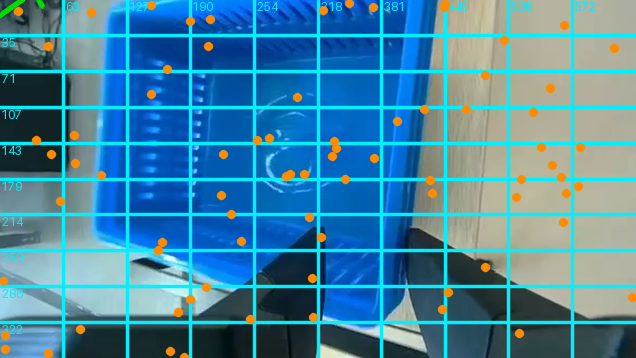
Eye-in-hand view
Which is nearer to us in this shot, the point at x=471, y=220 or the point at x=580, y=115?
The point at x=471, y=220
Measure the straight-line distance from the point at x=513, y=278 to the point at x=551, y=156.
10.4cm
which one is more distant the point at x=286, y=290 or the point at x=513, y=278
The point at x=513, y=278
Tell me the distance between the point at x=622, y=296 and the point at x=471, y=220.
16.1cm
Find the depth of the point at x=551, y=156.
26.9cm
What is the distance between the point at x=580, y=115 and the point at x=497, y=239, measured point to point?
11.5cm
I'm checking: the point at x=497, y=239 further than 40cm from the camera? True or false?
False
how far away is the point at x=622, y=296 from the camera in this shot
24.6cm
